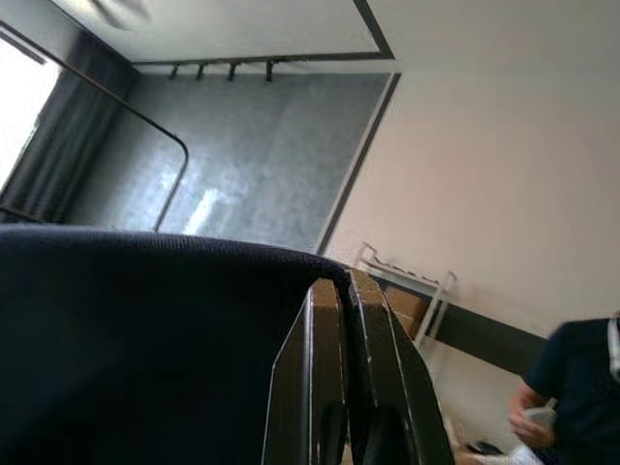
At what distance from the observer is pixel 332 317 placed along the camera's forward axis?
0.267 feet

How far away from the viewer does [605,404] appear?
930mm

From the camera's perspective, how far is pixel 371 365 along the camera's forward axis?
69mm

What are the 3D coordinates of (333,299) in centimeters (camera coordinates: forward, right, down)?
(8.8, 0.5, 1.5)

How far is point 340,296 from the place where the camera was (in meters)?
0.095

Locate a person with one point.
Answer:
[571, 378]

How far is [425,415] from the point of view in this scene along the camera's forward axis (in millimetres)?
63

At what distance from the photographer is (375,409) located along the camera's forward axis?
0.207 feet

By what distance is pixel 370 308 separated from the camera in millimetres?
83

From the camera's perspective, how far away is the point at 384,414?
0.205ft

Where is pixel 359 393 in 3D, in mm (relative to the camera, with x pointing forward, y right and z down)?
(69, 8, 29)
